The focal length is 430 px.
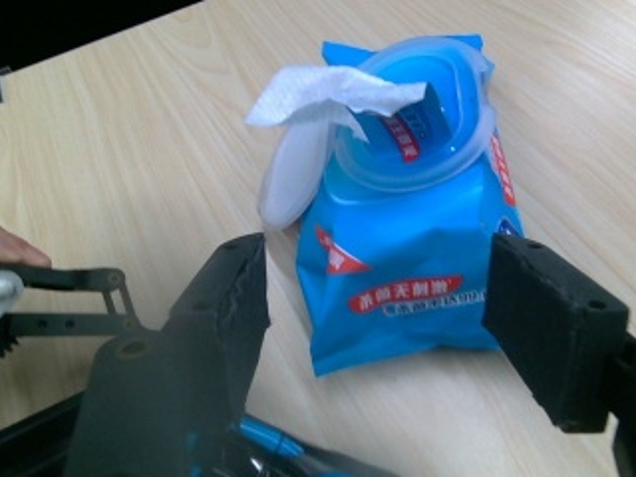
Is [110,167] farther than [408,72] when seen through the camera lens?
Yes

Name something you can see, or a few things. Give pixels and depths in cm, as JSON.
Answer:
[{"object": "blue wipes pack", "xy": [416, 259], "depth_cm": 17.4}]

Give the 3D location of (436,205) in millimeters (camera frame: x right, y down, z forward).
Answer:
(48, -13, 174)

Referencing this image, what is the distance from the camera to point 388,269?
0.178 meters

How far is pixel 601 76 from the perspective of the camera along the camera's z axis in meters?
0.310

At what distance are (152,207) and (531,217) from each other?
0.797ft

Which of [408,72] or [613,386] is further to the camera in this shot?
[408,72]

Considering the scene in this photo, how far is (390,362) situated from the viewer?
0.221 meters

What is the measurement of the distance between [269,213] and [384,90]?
110 mm

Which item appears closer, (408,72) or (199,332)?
(199,332)

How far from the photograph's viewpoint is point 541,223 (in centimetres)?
25.3

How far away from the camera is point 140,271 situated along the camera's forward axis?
0.268 m

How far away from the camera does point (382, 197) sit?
7.37 inches

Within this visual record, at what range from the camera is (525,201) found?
262 mm

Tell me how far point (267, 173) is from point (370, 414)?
0.151m

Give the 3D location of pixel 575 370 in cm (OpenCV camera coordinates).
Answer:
(4.3, 2.2, 6.9)

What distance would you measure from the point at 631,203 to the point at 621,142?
0.168 feet

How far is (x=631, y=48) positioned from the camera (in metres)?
0.321
